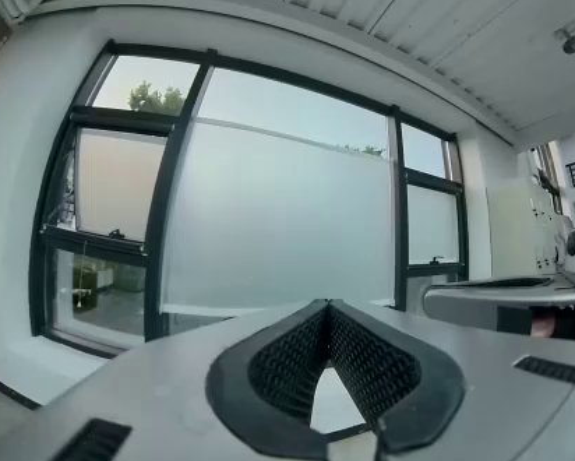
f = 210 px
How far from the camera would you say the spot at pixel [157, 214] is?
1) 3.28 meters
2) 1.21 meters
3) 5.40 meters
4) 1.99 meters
2
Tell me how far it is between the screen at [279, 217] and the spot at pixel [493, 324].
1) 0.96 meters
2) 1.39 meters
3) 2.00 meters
2
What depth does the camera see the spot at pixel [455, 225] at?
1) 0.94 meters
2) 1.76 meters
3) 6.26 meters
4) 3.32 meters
2
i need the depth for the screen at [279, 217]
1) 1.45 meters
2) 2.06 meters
1
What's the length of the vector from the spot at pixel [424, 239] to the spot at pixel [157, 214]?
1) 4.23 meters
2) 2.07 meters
2
